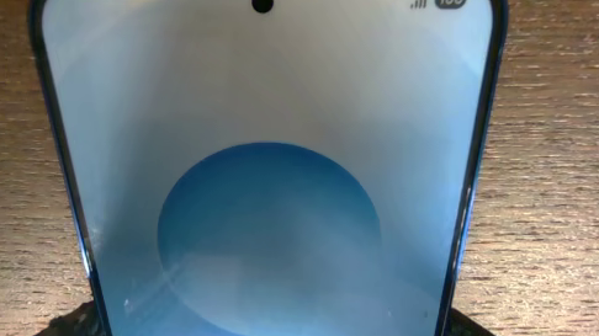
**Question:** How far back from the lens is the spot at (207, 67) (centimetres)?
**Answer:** 6.2

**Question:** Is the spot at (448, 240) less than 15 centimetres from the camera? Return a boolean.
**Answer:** True

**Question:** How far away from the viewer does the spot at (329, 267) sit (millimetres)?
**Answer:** 76

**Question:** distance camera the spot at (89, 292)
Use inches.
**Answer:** 3.6

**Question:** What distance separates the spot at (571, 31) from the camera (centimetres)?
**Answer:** 7.5

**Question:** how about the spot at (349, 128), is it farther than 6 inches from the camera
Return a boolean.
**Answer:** False

